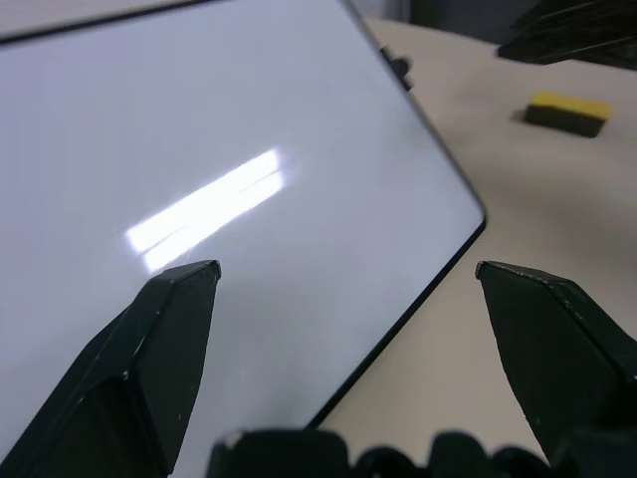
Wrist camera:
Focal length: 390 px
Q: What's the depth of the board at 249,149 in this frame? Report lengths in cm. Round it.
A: Somewhere near 19 centimeters.
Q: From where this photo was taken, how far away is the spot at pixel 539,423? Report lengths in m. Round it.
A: Around 0.08 meters.
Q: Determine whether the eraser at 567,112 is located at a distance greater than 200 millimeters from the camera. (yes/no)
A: Yes.
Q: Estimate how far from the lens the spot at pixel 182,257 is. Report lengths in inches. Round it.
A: I'd say 6 inches.
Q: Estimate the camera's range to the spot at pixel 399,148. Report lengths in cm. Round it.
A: Around 24 centimeters.
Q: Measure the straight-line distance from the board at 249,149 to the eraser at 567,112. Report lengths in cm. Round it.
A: roughly 33 centimeters
